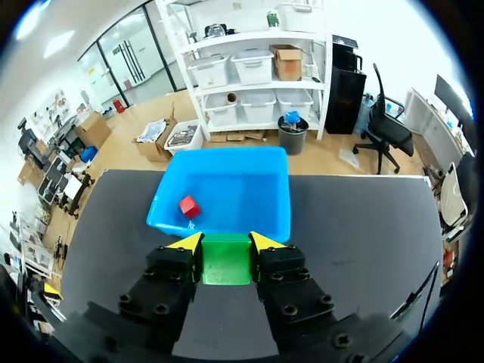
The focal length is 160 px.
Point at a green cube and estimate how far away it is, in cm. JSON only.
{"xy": [225, 261], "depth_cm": 9.1}
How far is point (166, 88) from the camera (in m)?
2.863
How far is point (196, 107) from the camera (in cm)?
131.5
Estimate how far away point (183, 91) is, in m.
2.729
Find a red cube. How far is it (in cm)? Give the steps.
Pixel: (190, 206)
Edges: (183, 199), (196, 217)
Size in pixels = sqrt((196 - 183)**2 + (217 - 199)**2) = 22 px
Actual size ~ 4.2 cm
Distance = focal length * actual size / size in pixels = 160 * 4.2 / 22 = 30.5 cm
